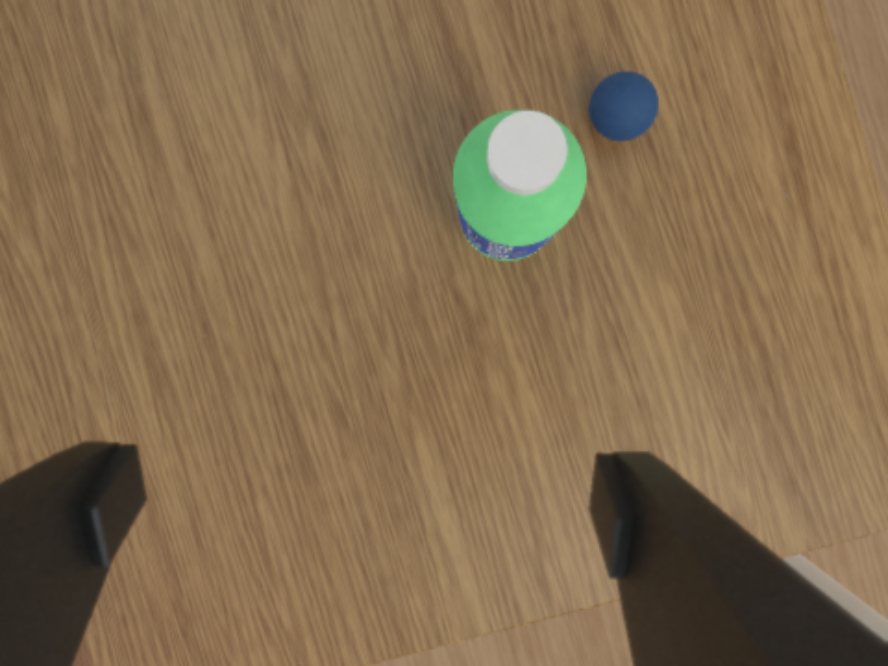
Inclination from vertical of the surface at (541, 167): 90 degrees
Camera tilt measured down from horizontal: 87 degrees
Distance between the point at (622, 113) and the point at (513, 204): 6 inches
